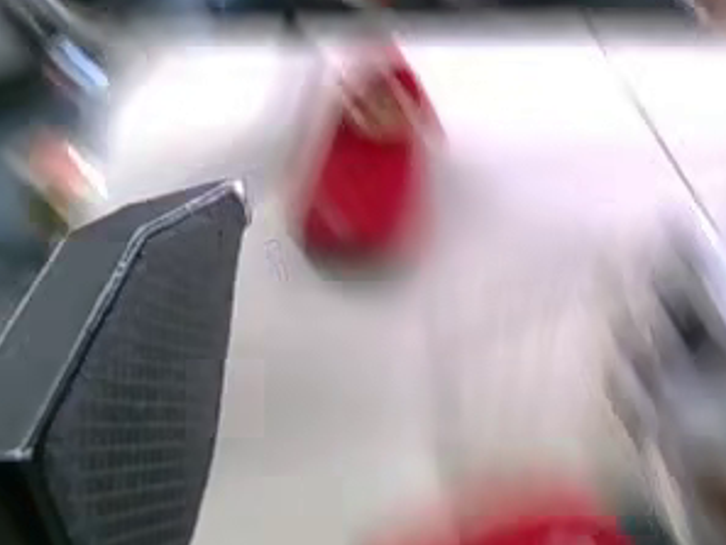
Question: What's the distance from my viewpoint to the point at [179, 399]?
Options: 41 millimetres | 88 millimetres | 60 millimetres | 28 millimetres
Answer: 88 millimetres

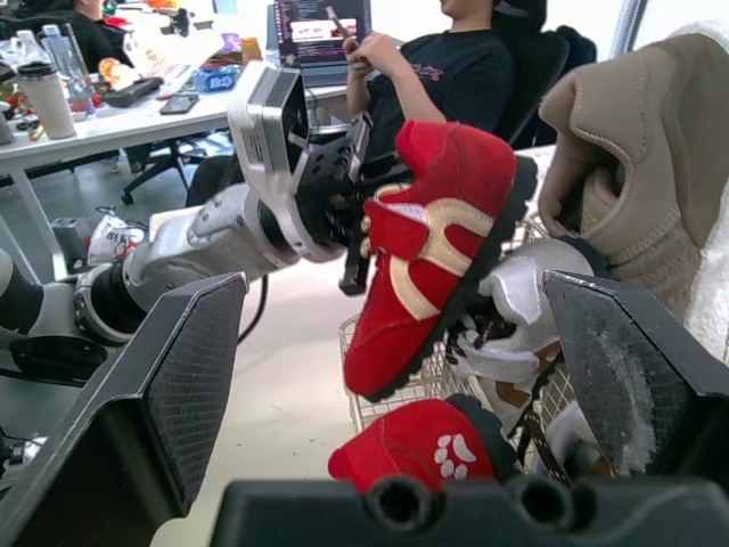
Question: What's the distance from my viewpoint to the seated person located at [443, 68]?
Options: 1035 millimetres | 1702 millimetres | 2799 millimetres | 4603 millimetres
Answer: 1035 millimetres

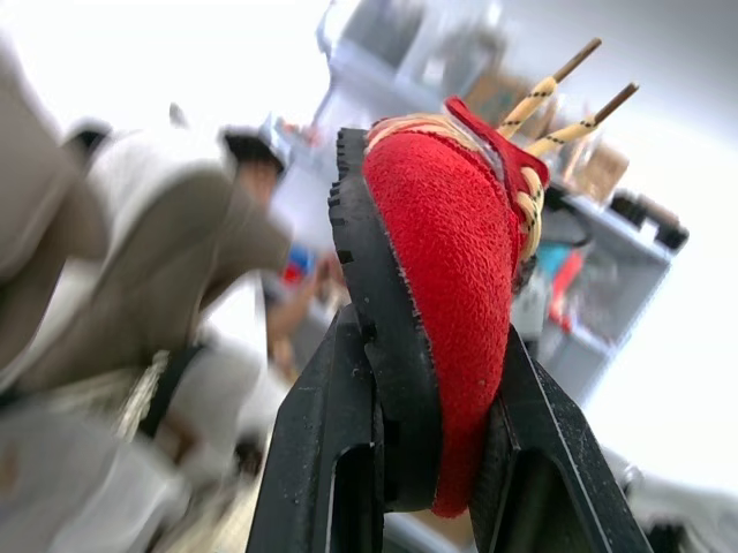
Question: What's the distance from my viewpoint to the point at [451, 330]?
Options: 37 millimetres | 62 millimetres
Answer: 62 millimetres

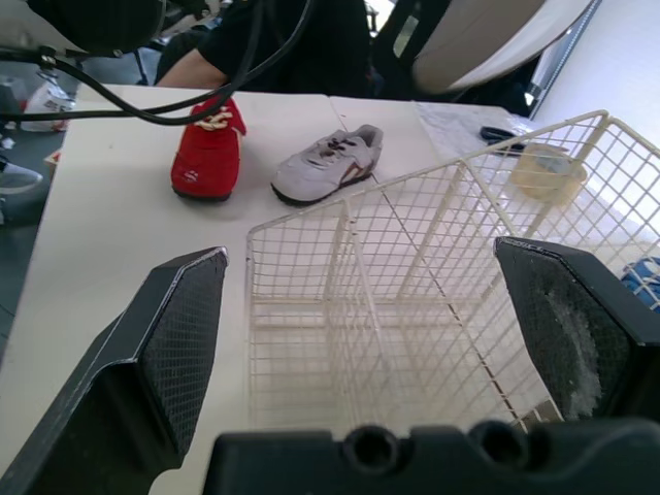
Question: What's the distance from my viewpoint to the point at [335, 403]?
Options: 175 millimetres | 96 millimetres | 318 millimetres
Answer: 318 millimetres

